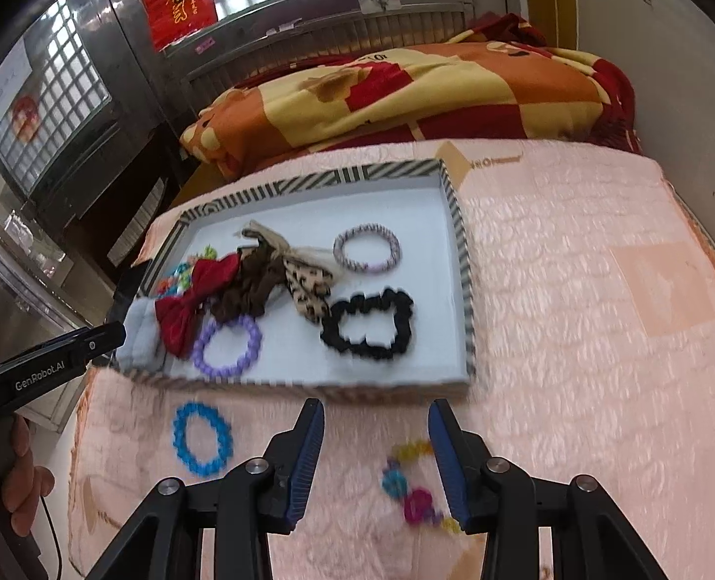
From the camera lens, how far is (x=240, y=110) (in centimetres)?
34.4

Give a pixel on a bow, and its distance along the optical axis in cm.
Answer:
(195, 305), 25.8 cm

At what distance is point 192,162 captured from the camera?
27.89 inches

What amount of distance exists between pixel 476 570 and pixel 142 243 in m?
0.72

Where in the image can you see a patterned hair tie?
[308,289]

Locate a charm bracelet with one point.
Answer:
(412, 493)

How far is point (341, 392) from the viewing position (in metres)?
0.17

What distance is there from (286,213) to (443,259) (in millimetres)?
187

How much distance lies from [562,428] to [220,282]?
0.920ft

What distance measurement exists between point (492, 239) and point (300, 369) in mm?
197

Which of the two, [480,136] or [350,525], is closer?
[350,525]

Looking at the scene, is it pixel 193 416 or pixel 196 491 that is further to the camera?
pixel 193 416

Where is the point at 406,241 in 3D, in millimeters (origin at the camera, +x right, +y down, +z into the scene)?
(43, -44, 269)

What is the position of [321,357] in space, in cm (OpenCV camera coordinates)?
(-2.7, 4.9, 21.8)

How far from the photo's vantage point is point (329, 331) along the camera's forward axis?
0.714 ft

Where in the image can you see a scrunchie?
[369,325]

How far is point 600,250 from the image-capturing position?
22.1 cm

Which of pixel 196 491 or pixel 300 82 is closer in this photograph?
pixel 196 491

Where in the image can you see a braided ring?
(367,249)

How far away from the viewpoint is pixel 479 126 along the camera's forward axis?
1.049ft

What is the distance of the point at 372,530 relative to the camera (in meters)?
0.14

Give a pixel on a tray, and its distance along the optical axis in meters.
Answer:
[459, 256], 0.216 meters

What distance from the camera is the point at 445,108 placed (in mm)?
316
